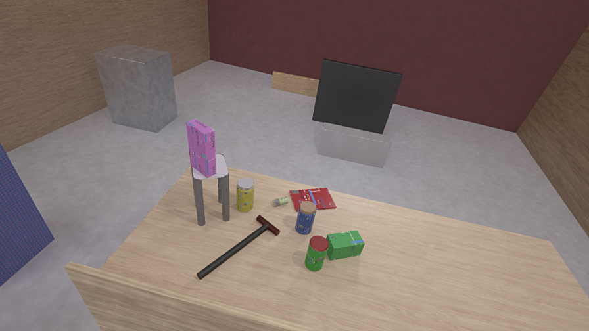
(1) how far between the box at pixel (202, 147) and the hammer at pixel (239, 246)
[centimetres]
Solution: 38.0 cm.
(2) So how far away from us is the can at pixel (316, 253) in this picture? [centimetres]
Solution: 94.8 cm.
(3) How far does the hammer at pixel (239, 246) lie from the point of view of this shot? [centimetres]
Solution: 102.8 cm.
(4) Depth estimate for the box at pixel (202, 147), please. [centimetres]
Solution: 91.7 cm.
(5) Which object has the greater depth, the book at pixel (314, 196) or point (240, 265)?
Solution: The book at pixel (314, 196).
